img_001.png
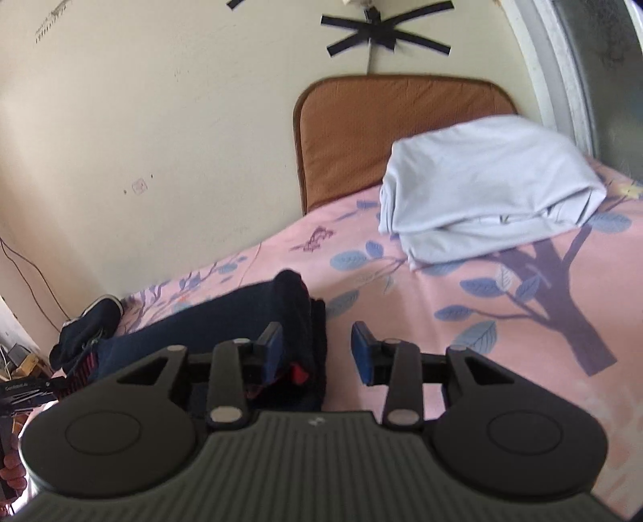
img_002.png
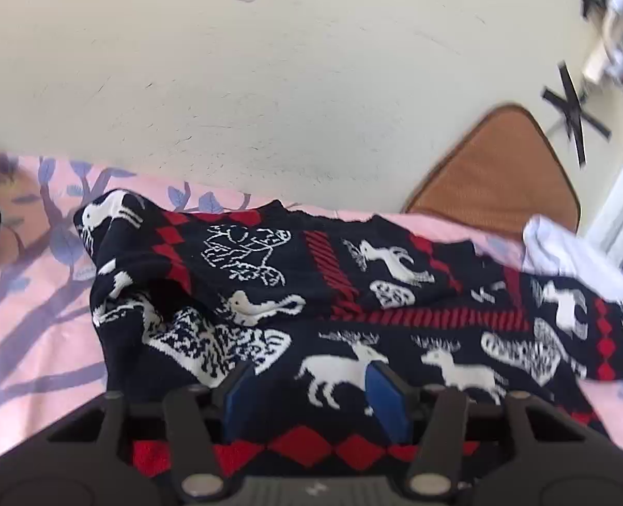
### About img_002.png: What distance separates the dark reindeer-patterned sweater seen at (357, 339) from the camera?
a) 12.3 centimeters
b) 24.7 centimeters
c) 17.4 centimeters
b)

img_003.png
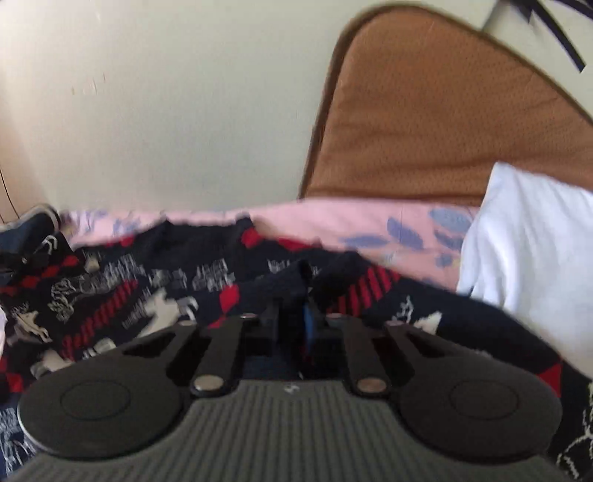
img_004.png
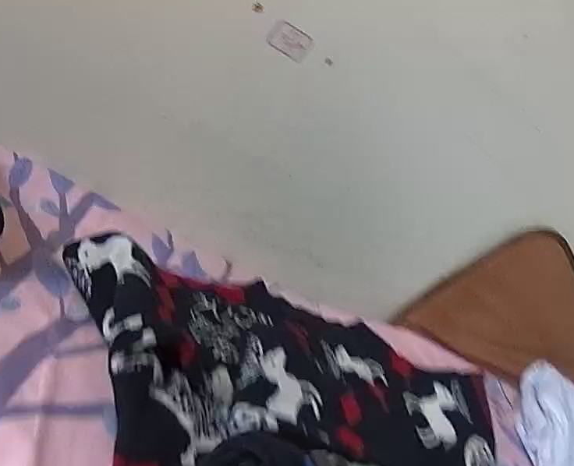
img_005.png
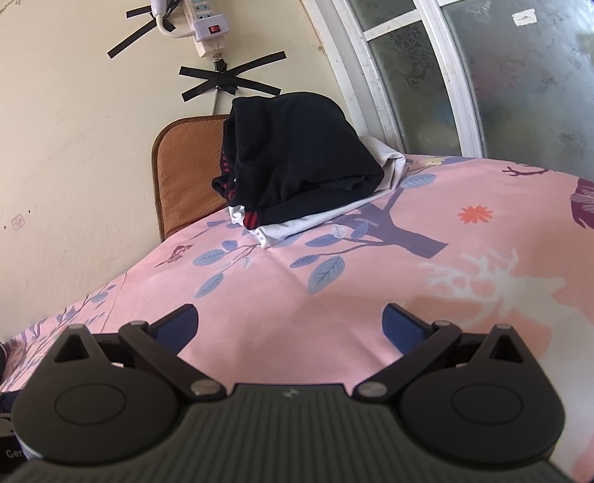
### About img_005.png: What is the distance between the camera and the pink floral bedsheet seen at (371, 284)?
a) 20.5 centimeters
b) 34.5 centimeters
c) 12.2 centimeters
a)

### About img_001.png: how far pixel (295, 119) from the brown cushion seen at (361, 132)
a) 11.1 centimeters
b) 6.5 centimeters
a)

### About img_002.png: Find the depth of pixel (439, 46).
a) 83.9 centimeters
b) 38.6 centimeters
b)

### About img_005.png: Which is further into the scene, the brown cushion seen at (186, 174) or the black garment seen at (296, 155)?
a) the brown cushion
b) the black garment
a)

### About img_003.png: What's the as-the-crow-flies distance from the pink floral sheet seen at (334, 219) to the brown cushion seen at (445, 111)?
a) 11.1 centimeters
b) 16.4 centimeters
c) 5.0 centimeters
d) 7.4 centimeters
b)

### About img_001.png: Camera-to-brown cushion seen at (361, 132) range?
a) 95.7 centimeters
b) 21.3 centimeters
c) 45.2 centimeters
c)

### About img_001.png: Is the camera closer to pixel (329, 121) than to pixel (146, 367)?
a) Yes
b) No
b)

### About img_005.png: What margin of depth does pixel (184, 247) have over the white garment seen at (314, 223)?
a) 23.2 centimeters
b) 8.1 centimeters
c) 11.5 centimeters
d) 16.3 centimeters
c)

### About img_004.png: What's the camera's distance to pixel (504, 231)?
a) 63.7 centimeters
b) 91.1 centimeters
a)

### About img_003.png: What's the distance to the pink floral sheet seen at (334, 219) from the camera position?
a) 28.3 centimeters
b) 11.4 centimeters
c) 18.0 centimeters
a)

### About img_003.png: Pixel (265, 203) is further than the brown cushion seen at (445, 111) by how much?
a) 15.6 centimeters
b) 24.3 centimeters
a)

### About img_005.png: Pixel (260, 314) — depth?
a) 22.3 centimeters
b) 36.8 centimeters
a)

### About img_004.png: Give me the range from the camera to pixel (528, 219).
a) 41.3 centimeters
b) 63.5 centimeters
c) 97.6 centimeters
b)

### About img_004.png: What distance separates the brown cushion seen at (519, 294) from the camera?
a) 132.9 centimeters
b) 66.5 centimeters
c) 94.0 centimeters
b)

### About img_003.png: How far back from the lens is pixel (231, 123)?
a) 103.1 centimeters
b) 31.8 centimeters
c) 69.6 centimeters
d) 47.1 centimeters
b)

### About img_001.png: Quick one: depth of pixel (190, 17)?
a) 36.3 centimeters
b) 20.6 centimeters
a)

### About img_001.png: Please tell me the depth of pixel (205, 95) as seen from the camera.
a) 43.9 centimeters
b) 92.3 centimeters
a)

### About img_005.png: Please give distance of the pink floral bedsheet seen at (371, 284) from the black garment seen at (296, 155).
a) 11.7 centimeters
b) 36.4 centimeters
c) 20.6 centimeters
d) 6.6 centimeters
c)

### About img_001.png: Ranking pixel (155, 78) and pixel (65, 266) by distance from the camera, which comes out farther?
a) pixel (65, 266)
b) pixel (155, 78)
a)

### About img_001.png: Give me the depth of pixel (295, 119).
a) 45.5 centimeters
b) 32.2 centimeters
a)

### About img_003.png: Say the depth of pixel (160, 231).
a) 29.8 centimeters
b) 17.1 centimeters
a)

